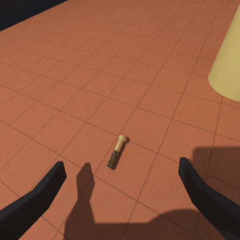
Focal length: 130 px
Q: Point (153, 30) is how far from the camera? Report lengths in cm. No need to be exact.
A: Around 26 centimetres.
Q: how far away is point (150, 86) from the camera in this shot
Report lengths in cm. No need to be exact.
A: It's about 17 centimetres away.
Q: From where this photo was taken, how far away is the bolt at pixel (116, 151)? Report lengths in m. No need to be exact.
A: Estimated at 0.12 metres.
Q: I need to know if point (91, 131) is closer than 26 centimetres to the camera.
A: Yes.
